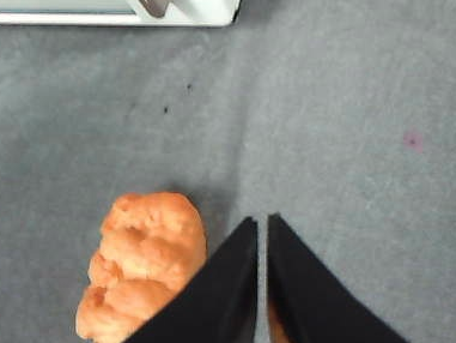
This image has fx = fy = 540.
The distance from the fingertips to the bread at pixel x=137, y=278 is 16 cm.
